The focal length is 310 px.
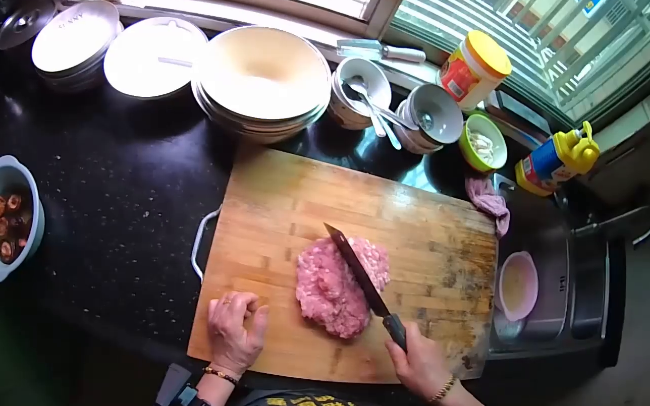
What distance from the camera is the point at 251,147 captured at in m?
0.493

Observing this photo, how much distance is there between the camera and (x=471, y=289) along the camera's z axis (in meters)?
0.527

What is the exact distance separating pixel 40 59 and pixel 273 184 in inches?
20.38

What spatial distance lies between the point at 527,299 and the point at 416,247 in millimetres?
550

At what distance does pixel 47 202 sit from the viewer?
382mm

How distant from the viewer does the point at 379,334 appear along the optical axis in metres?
0.465

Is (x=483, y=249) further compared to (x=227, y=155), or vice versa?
(x=483, y=249)

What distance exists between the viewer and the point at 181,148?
0.489 m

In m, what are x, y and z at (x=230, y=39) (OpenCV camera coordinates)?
(-0.163, -0.295, 0.480)

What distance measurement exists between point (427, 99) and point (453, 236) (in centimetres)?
26.0

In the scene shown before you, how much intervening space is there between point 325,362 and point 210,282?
21.3 cm

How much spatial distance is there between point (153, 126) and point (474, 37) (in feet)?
2.053

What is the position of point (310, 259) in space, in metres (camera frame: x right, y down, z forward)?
(-0.022, 0.086, 0.465)

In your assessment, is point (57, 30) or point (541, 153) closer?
point (57, 30)

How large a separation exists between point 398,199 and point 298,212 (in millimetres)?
184

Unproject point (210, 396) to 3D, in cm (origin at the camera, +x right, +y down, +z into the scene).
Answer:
(-13.2, 24.7, 31.1)

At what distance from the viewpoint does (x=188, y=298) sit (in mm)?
420

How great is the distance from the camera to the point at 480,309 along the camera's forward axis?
53.5cm

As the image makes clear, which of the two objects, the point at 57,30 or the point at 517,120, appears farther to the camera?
the point at 517,120

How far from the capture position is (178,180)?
18.32 inches

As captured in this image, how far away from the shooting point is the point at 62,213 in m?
0.386
